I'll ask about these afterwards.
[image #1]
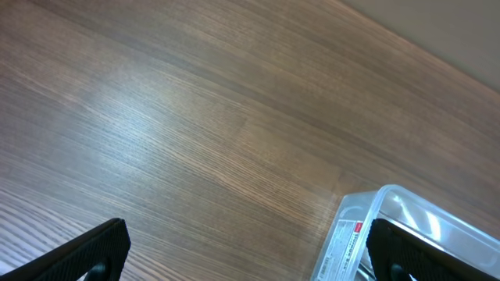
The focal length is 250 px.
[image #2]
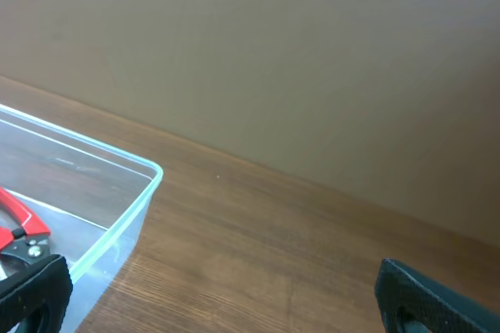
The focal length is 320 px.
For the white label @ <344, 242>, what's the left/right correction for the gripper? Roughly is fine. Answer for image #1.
113 mm right
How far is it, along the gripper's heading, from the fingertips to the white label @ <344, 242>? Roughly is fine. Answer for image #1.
147 mm
